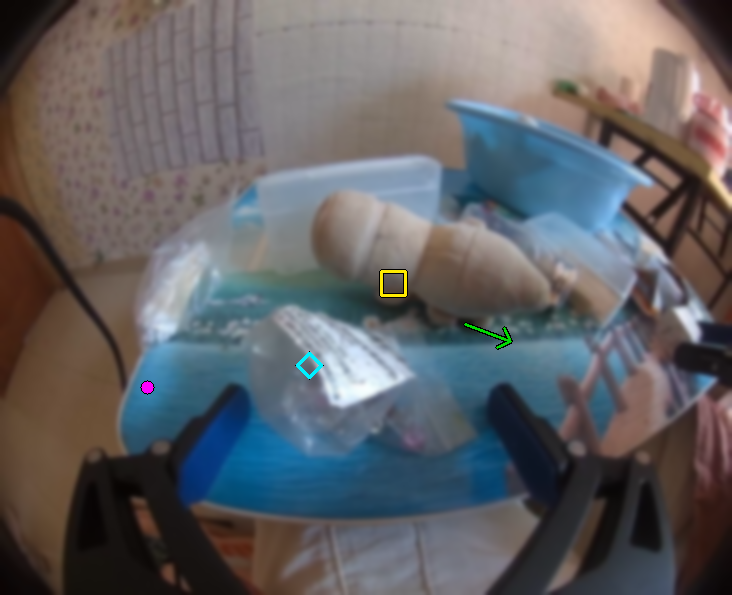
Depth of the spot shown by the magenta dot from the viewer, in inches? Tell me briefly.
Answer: 4.4 inches, roughly.
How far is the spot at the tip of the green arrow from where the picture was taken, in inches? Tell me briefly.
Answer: I'd say 5.3 inches.
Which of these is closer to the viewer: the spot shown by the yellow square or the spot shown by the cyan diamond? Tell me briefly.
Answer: The spot shown by the cyan diamond is nearer.
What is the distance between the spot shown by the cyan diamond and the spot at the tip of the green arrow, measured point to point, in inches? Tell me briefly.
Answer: Just about 4.2 inches.
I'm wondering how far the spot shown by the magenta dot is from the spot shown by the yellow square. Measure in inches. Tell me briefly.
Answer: approx 5.6 inches
